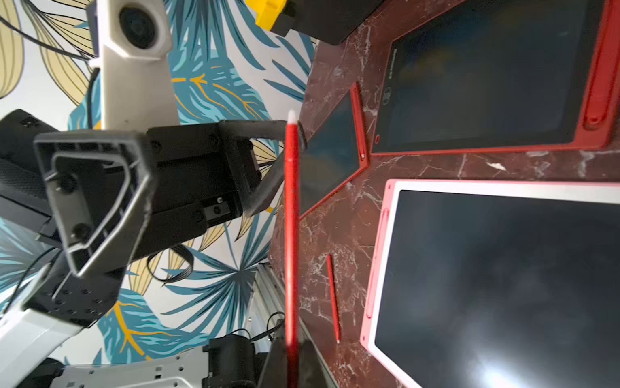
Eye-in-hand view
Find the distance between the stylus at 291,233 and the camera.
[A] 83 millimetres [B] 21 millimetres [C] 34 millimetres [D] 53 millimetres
A
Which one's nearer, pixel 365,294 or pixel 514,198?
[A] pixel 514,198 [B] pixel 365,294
A
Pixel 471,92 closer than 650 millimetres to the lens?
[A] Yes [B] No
A
